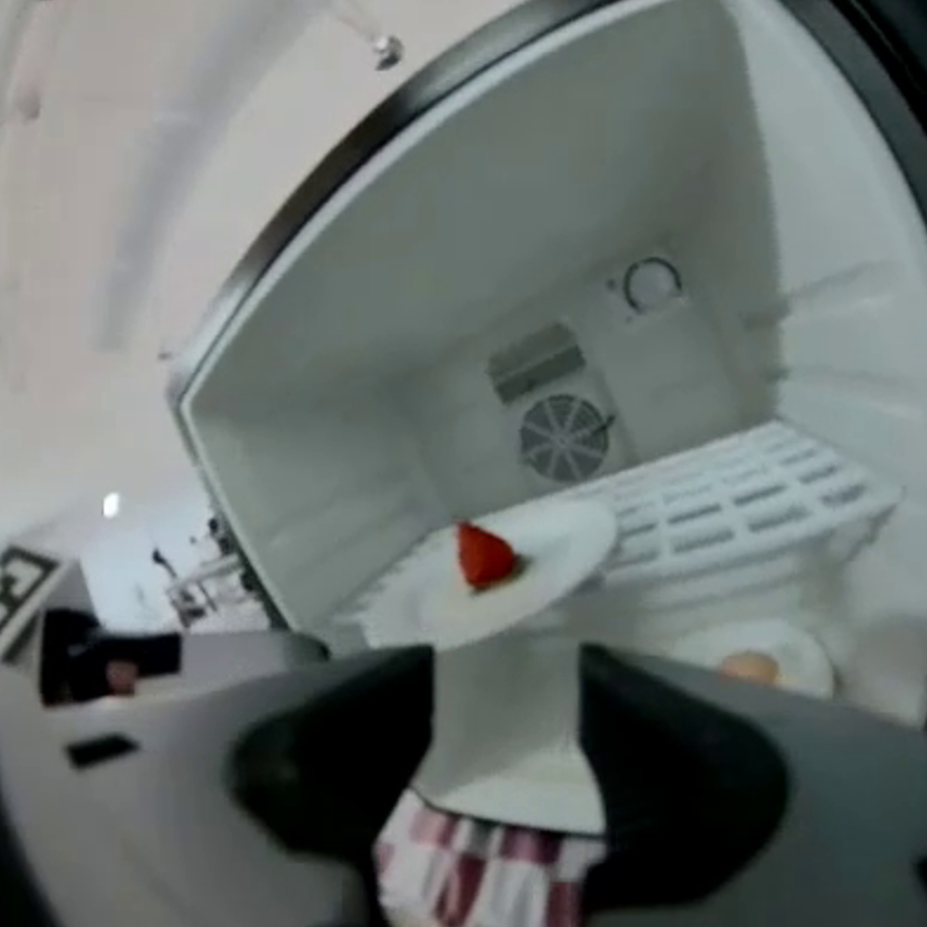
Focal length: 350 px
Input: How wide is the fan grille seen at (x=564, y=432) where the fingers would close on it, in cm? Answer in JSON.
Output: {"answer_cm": 8.1}
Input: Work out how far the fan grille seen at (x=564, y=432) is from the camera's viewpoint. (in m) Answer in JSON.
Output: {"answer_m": 0.317}
